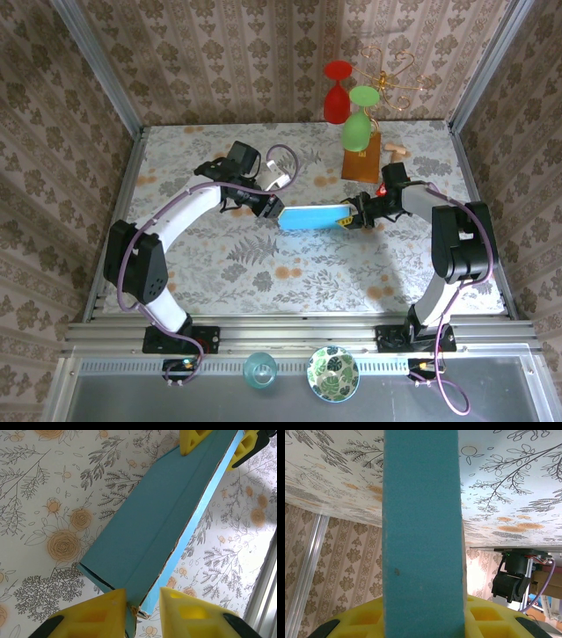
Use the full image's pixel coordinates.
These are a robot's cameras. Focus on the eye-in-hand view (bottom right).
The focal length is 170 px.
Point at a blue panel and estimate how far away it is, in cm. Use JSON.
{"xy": [421, 529], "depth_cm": 5.4}
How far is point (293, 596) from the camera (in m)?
0.728
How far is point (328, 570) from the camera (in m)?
0.788
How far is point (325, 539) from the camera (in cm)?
79.8
